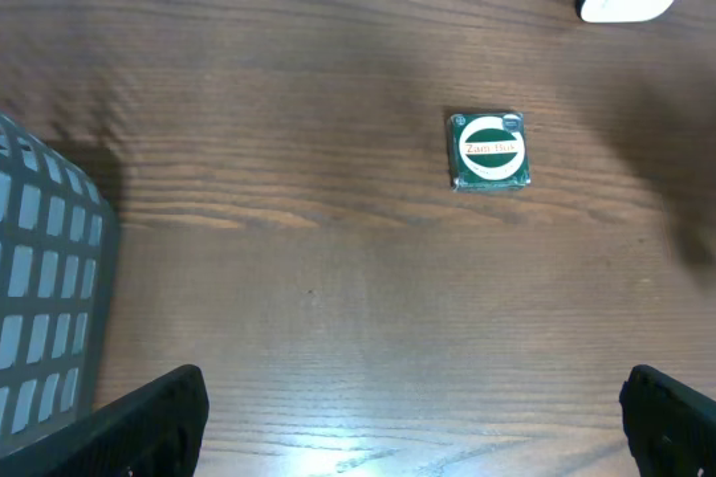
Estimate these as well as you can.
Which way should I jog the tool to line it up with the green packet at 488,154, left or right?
Right, as far as I can tell.
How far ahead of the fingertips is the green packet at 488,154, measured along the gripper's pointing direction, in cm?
Close to 28.5 cm.
